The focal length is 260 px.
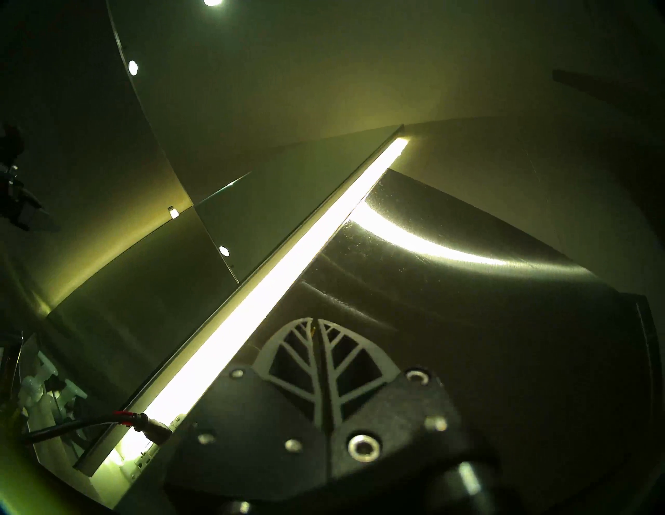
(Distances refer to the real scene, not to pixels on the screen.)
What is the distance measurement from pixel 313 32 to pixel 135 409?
157.1 cm

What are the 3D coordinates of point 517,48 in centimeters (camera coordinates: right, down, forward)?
(80.2, -87.6, 81.8)

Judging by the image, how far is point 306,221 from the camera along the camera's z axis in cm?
55.0

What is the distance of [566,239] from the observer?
0.37 m

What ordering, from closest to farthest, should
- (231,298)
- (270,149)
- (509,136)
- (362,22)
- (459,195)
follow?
(231,298) → (459,195) → (509,136) → (362,22) → (270,149)

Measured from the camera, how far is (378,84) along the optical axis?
3.833 feet

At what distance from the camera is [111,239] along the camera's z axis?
32.49 inches

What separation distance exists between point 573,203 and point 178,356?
2.522 feet

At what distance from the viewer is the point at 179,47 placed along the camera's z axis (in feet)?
4.70

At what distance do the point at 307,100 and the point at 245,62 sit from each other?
0.46m

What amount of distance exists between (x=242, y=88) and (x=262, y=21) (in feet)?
1.35

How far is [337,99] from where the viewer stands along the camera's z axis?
4.234ft

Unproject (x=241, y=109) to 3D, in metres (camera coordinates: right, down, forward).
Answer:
(-0.562, -0.950, 1.552)

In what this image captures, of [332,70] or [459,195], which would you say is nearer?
[459,195]

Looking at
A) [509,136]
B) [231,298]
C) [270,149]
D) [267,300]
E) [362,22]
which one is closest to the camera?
[231,298]

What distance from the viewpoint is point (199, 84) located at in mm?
1548

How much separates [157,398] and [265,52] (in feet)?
5.41

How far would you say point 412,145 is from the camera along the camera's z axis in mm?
1027

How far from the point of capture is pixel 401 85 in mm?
1131

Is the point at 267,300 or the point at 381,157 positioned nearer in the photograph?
the point at 267,300

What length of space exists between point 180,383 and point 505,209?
0.66m

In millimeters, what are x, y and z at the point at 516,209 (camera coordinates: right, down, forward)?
(391, -96, 482)

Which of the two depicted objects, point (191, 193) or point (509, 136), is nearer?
point (509, 136)
